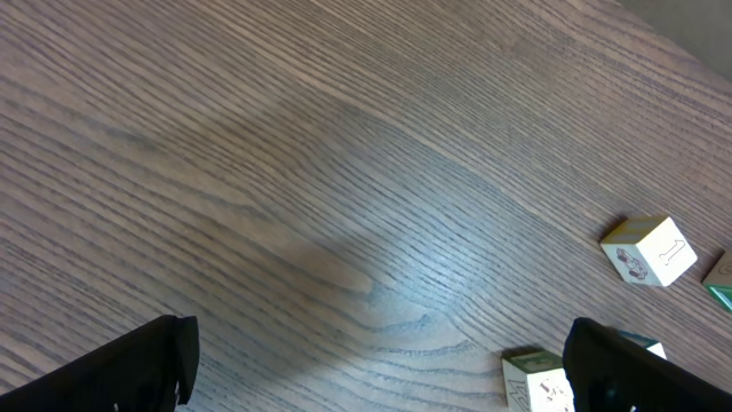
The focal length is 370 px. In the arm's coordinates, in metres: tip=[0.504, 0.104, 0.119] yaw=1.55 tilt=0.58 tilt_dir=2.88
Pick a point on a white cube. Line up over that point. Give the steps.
White cube: at (646, 247)
Spot straight below the gripper: (334, 287)
Error right in the picture ~ 0.178 m
Error up in the picture ~ 0.024 m
Picture right, in the arm's axes = (cos(yaw), sin(yaw)) = (cos(1.55), sin(1.55)) = (0.021, 1.000)
Picture up, in the arm's axes = (-sin(yaw), cos(yaw)) = (-1.000, 0.021)
Move = error right * picture right + error up * picture up = 0.178 * (0.021, 1.000) + 0.024 * (-1.000, 0.021) = (-0.020, 0.179) m
New position = tip + move = (0.504, 0.104) + (-0.020, 0.179) = (0.484, 0.283) m
Distance to move = sqrt((-0.020)**2 + 0.179**2) = 0.180 m
Lined up already (within 0.02 m)? 0.180 >= 0.02, so no
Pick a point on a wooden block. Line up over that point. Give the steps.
Wooden block: at (713, 279)
Spot straight below the gripper: (334, 287)
Error right in the picture ~ 0.250 m
Error up in the picture ~ 0.002 m
Picture right, in the arm's axes = (cos(yaw), sin(yaw)) = (cos(1.55), sin(1.55)) = (0.021, 1.000)
Picture up, in the arm's axes = (-sin(yaw), cos(yaw)) = (-1.000, 0.021)
Move = error right * picture right + error up * picture up = 0.250 * (0.021, 1.000) + 0.002 * (-1.000, 0.021) = (0.003, 0.250) m
New position = tip + move = (0.504, 0.104) + (0.003, 0.250) = (0.507, 0.354) m
Distance to move = sqrt(0.003**2 + 0.250**2) = 0.250 m
Lined up already (within 0.02 m)? 0.250 >= 0.02, so no
